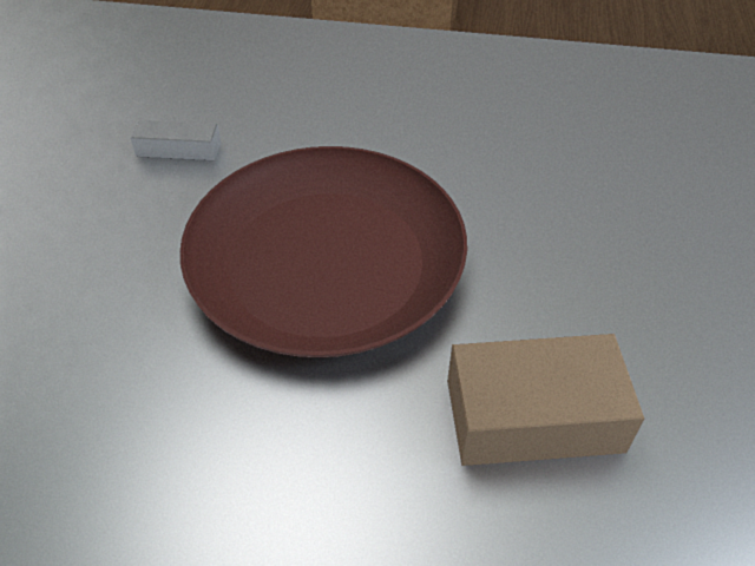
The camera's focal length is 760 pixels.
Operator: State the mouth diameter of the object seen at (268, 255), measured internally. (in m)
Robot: 0.18
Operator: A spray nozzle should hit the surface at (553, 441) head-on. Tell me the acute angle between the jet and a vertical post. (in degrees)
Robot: 90
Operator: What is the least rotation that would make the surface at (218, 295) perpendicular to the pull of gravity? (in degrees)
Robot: 30
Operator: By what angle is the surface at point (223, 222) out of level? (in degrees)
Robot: 31
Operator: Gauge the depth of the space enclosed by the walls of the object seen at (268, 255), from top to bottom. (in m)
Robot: 0.02
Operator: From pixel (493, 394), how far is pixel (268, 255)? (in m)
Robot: 0.19
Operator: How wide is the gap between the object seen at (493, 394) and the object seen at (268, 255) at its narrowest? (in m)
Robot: 0.03
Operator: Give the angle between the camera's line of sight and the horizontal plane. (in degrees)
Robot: 49
